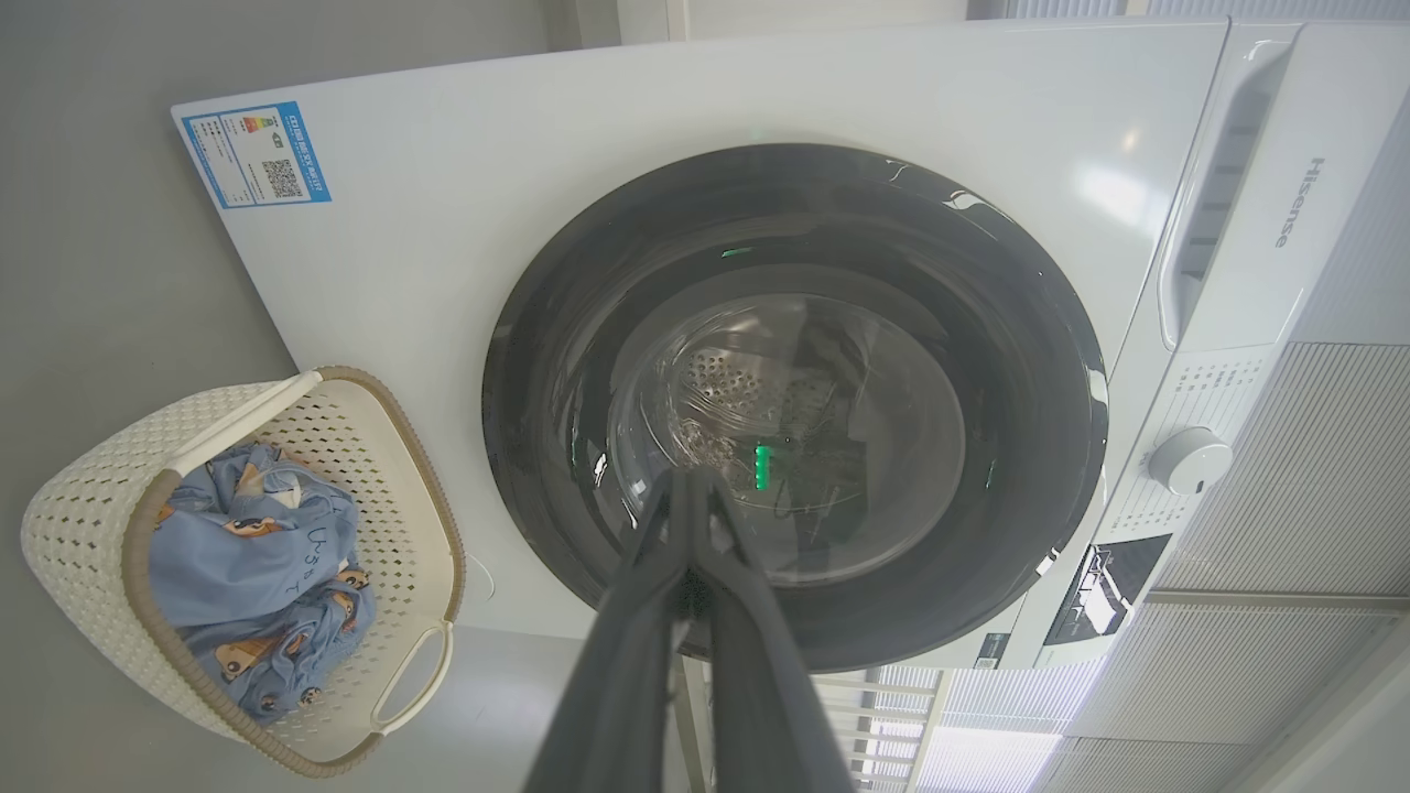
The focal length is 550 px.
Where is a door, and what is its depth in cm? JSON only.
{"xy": [552, 441], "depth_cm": 42.9}
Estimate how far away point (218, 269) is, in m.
0.422
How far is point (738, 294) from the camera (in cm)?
38.4
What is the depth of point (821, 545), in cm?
51.2
